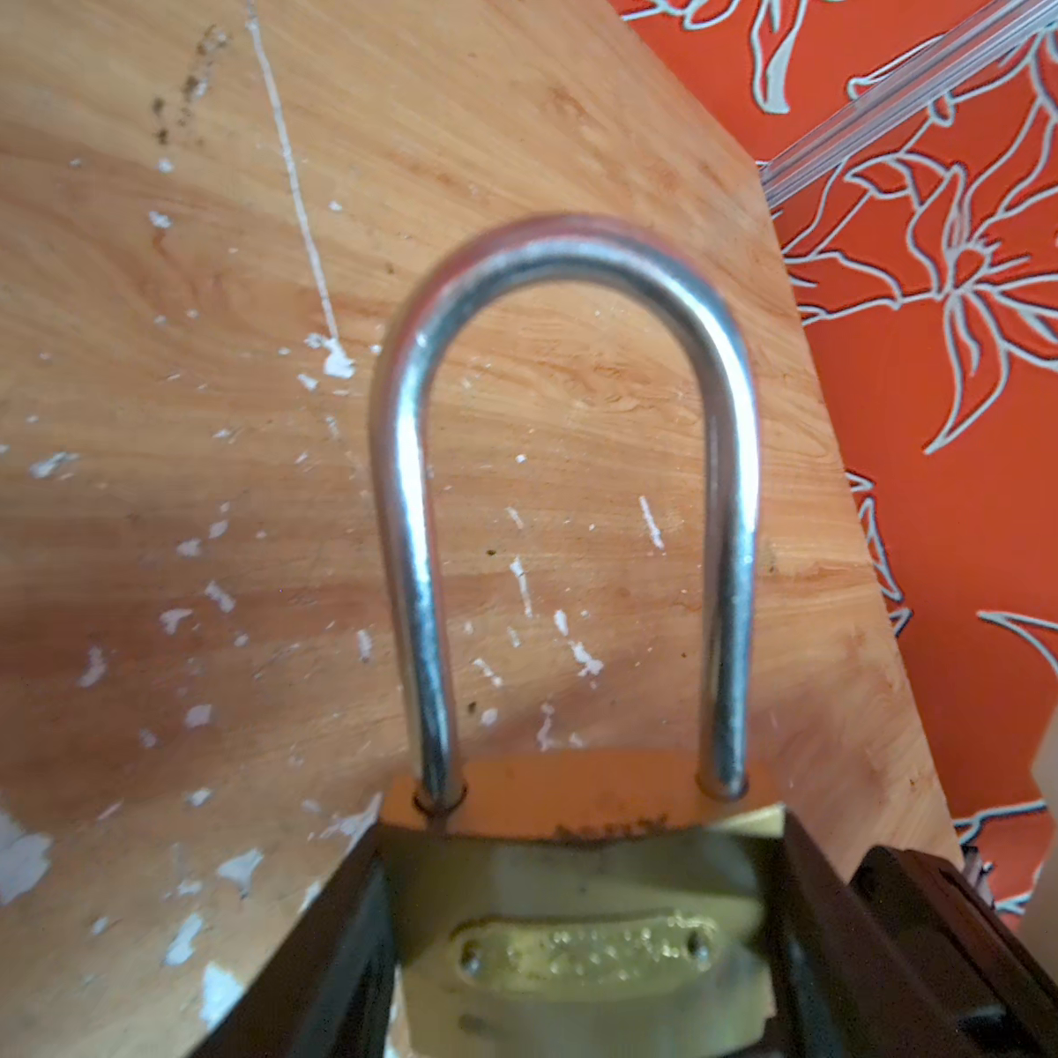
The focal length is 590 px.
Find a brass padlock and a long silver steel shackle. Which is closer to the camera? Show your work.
Brass padlock: pixel (575, 938), depth ≈ 7.8 cm
Long silver steel shackle: pixel (546, 248), depth ≈ 5.7 cm
Comparison: 5.7 < 7.8
Answer: long silver steel shackle
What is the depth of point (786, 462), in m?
0.493
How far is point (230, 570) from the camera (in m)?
0.158
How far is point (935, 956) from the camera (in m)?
0.133
